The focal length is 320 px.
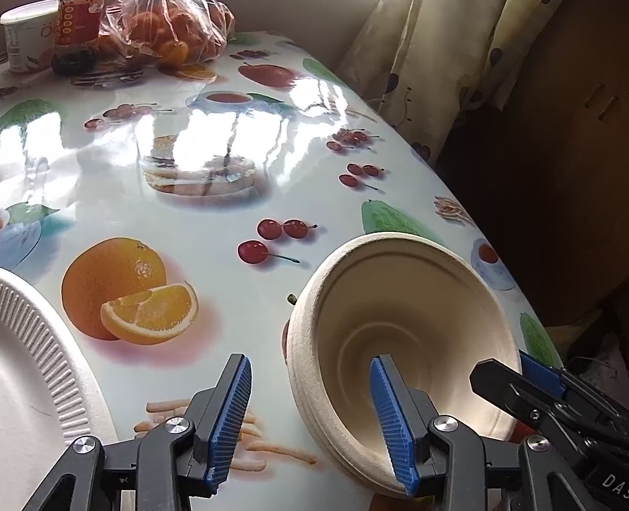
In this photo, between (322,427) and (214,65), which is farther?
(214,65)

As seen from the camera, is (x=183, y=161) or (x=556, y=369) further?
(x=183, y=161)

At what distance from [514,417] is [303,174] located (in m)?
0.248

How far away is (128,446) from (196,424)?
0.021 meters

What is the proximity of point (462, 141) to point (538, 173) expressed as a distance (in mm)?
283

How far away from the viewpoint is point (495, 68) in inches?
28.62

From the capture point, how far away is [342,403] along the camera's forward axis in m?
0.157

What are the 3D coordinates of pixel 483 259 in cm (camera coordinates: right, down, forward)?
(18.3, 0.2, 31.5)

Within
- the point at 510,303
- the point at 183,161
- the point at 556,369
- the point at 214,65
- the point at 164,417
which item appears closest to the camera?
the point at 164,417

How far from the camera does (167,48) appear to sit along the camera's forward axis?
31.6 centimetres

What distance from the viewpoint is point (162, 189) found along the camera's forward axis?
211 mm

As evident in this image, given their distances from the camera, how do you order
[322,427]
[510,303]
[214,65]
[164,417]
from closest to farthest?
[322,427]
[164,417]
[510,303]
[214,65]

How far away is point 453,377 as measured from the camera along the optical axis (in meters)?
0.170

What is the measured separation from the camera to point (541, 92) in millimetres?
705

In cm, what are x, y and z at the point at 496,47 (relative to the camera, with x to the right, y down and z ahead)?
(51.0, -59.7, 66.1)

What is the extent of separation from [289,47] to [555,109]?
0.771 m

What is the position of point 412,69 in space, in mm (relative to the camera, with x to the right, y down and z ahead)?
(184, -353, 515)

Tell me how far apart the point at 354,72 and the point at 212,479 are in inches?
32.62

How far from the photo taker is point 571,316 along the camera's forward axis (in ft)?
2.368

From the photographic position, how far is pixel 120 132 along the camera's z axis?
0.759ft

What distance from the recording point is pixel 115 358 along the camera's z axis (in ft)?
0.441

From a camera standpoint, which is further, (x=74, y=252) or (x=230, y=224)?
(x=230, y=224)

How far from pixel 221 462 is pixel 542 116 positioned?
1.073 metres
